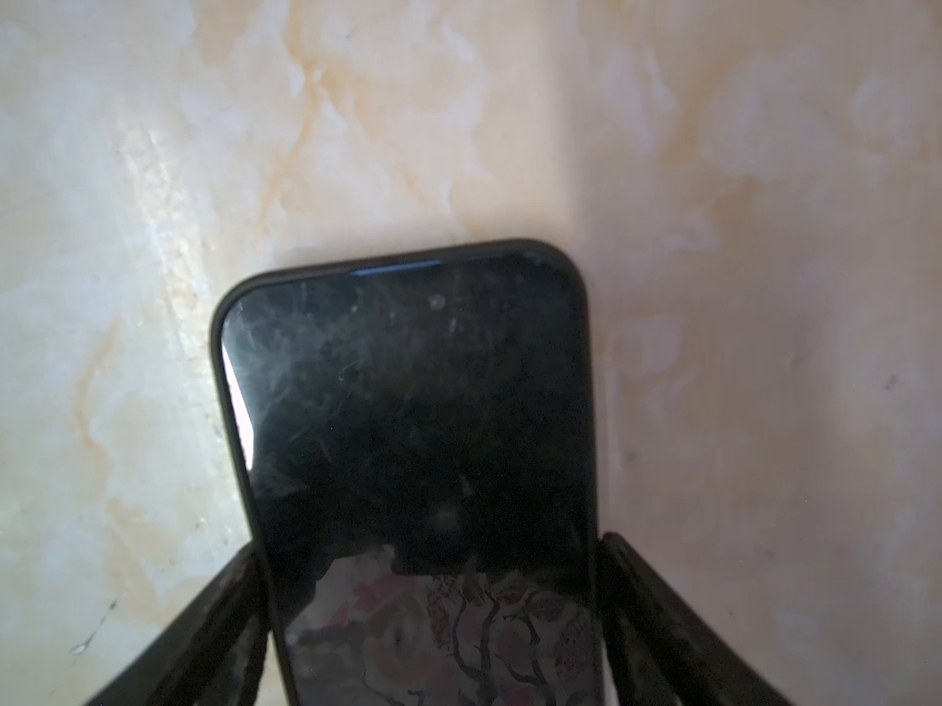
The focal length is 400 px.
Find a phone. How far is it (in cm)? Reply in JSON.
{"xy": [404, 370], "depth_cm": 8.0}
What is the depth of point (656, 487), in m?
0.100
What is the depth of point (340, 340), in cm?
7.8
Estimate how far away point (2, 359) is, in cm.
8.6
